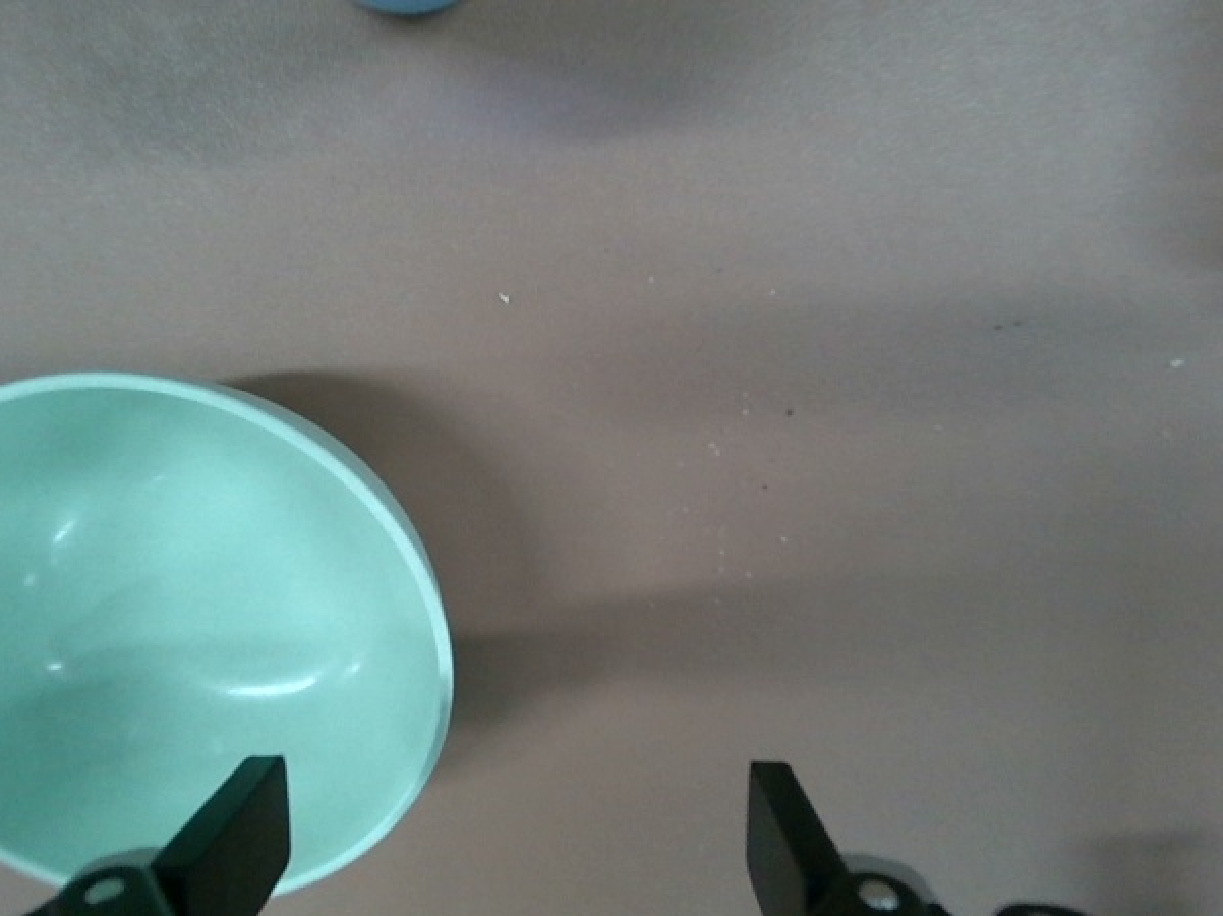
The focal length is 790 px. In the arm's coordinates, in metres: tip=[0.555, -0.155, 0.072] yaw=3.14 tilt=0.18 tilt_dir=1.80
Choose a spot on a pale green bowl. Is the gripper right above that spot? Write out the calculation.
Pale green bowl: at (145, 632)
Going straight down, the gripper lands at: (527, 614)
Error right in the picture ~ -0.111 m
Error up in the picture ~ 0.001 m
Picture right, in the arm's axes = (cos(yaw), sin(yaw)) = (cos(3.14), sin(3.14)) = (-1.000, 0.002)
Picture up, in the arm's axes = (-sin(yaw), cos(yaw)) = (-0.002, -1.000)
Move = error right * picture right + error up * picture up = -0.111 * (-1.000, 0.002) + 0.001 * (-0.002, -1.000) = (0.111, -0.001) m
New position = tip + move = (0.555, -0.155) + (0.111, -0.001) = (0.666, -0.156) m
Length of the move = sqrt(0.111**2 + (-0.001)**2) = 0.111 m
Lined up (within 0.02 m)? 0.111 >= 0.02, so no
